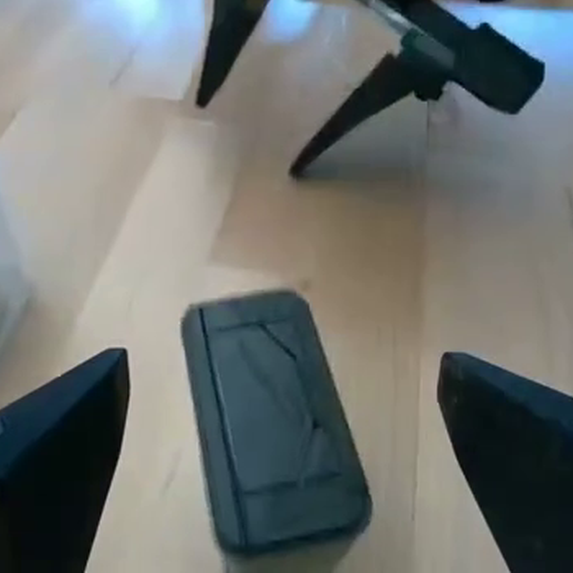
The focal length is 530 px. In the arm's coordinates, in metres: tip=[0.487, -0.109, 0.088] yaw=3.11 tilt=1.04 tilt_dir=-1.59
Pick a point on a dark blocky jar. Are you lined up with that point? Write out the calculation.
Dark blocky jar: at (270, 416)
Spot straight below the gripper: (271, 382)
Offset right in the image: about -0.001 m
Offset up in the image: about -0.008 m
Image right, in the arm's axes = (cos(yaw), sin(yaw)) = (cos(3.11), sin(3.11)) = (-1.000, 0.032)
Image up, in the arm's axes = (-sin(yaw), cos(yaw)) = (-0.032, -1.000)
Move = offset right * image right + offset up * image up = -0.001 * (-1.000, 0.032) + (-0.008) * (-0.032, -1.000) = (0.001, 0.008) m
Target = tip + move = (0.487, -0.109) + (0.001, 0.008) = (0.488, -0.101) m
Distance to move = sqrt(0.001^2 + 0.008^2) = 0.008 m
Lined up (within 0.02 m)? 0.008 < 0.02, so yes
